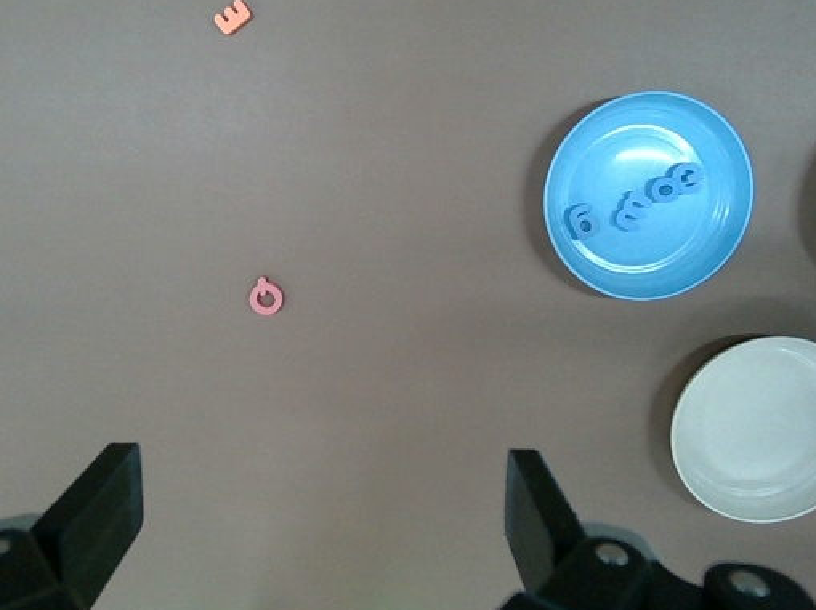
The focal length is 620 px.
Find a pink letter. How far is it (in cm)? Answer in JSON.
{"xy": [265, 298], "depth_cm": 62.2}
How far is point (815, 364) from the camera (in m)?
0.619
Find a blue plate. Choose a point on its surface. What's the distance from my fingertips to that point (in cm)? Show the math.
Where the fingertips would meet: at (325, 478), depth ≈ 16.4 cm
Blue plate: at (720, 245), depth ≈ 59.2 cm
Forward = object depth - fingertip depth = 59.2 - 16.4 = 42.8 cm
Right of the fingertips ≈ 35.2 cm
Down from the fingertips ≈ -6.0 cm
Total distance = sqrt(forward^2 + right^2 + down^2) = sqrt(42.8^2 + 35.2^2 + (-6.0)^2) = 55.7 cm
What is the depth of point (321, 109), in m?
0.600
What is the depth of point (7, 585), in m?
0.096
